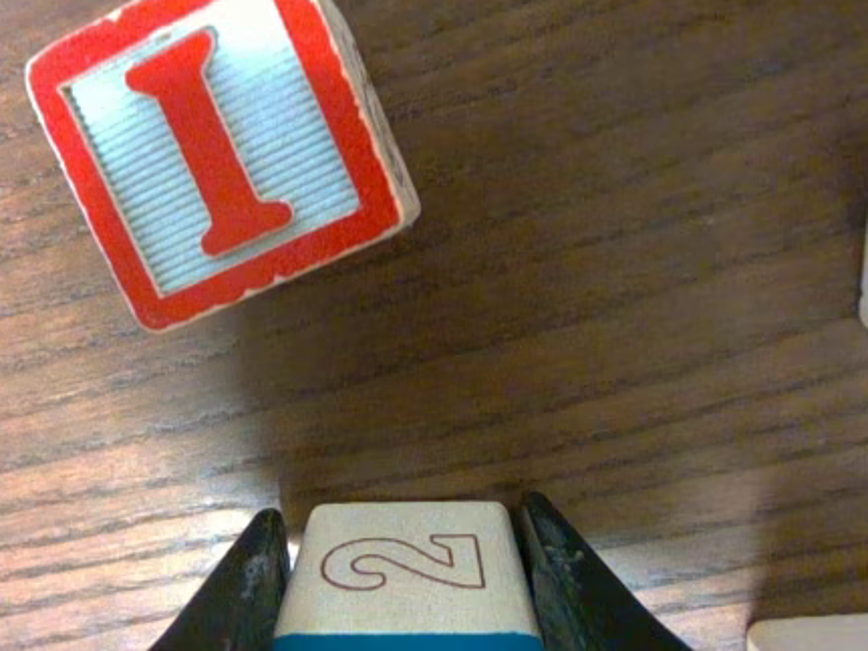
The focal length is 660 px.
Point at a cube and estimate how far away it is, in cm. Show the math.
Position in the image: (405, 615)
Endpoints: (284, 594), (528, 594)
Span in pixels = 528 − 284 = 244 px
Physical span ≈ 3.0 cm
Distance from the camera = focal length × physical span / span in pixels = 660 × 3.0 / 244 = 8.1 cm
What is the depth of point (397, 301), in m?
0.09
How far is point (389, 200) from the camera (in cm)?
6.1
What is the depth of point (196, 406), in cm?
10.1
